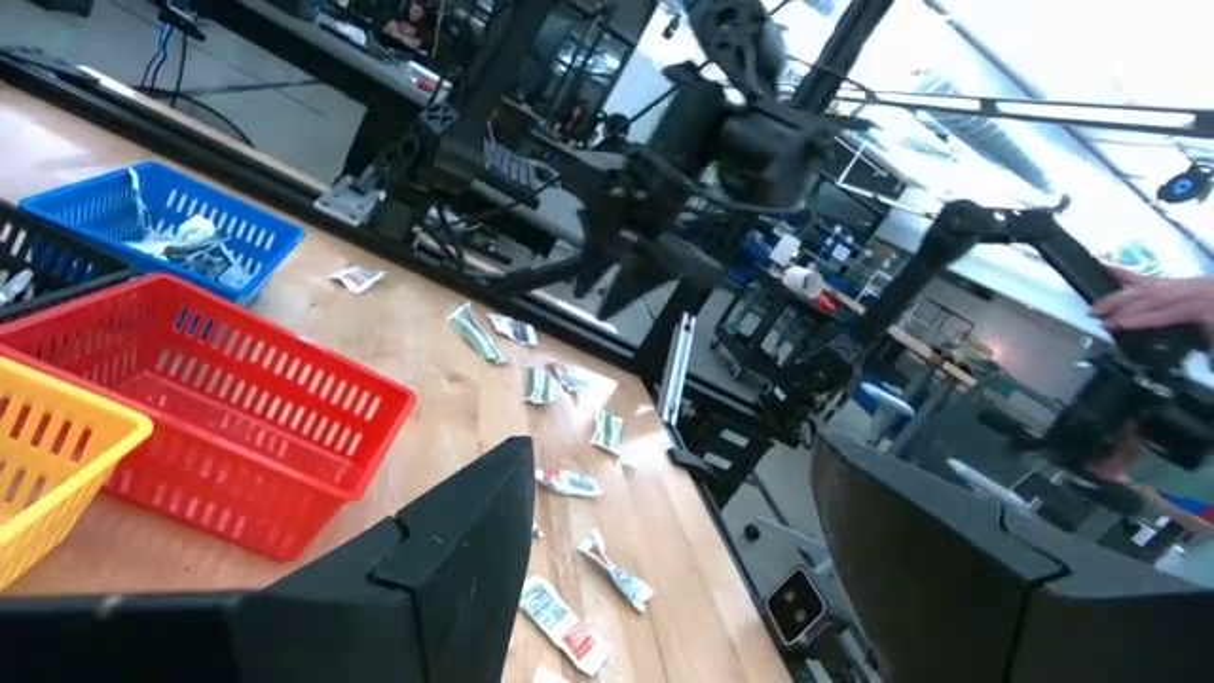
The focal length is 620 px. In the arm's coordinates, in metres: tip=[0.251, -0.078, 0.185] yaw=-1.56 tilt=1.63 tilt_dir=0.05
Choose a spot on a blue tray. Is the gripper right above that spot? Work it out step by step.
Blue tray: pixel (90, 205)
Going straight down, the gripper lands: below the picture
Gap right in the picture ~ -0.299 m
Gap up in the picture ~ 0.278 m
Picture right, in the arm's axes = (cos(yaw), sin(yaw)) = (cos(-1.56), sin(-1.56)) = (0.011, -1.000)
Picture up, in the arm's axes = (-sin(yaw), cos(yaw)) = (1.000, 0.011)
Move = gap right * picture right + gap up * picture up = -0.299 * (0.011, -1.000) + 0.278 * (1.000, 0.011) = (0.275, 0.302) m
New position = tip + move = (0.251, -0.078) + (0.275, 0.302) = (0.526, 0.224) m
Distance to move = sqrt(0.275**2 + 0.302**2) = 0.408 m
Lined up (within 0.02 m)? 0.408 >= 0.02, so no
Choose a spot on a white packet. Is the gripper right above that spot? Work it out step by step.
White packet: pixel (566, 482)
Going straight down, the gripper lands: below the picture
Gap right in the picture ~ 0.054 m
Gap up in the picture ~ 0.331 m
Picture right, in the arm's axes = (cos(yaw), sin(yaw)) = (cos(-1.56), sin(-1.56)) = (0.011, -1.000)
Picture up, in the arm's axes = (-sin(yaw), cos(yaw)) = (1.000, 0.011)
Move = gap right * picture right + gap up * picture up = 0.054 * (0.011, -1.000) + 0.331 * (1.000, 0.011) = (0.332, -0.050) m
New position = tip + move = (0.251, -0.078) + (0.332, -0.050) = (0.583, -0.128) m
Distance to move = sqrt(0.332**2 + (-0.050)**2) = 0.336 m
Lined up (within 0.02 m)? 0.336 >= 0.02, so no
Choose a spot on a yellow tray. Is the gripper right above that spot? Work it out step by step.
Yellow tray: pixel (69, 433)
Going straight down, the gripper lands: below the picture
Gap right in the picture ~ -0.163 m
Gap up in the picture ~ 0.113 m
Picture right, in the arm's axes = (cos(yaw), sin(yaw)) = (cos(-1.56), sin(-1.56)) = (0.011, -1.000)
Picture up, in the arm's axes = (-sin(yaw), cos(yaw)) = (1.000, 0.011)
Move = gap right * picture right + gap up * picture up = -0.163 * (0.011, -1.000) + 0.113 * (1.000, 0.011) = (0.111, 0.164) m
New position = tip + move = (0.251, -0.078) + (0.111, 0.164) = (0.362, 0.086) m
Distance to move = sqrt(0.111**2 + 0.164**2) = 0.198 m
Lined up (within 0.02 m)? 0.198 >= 0.02, so no
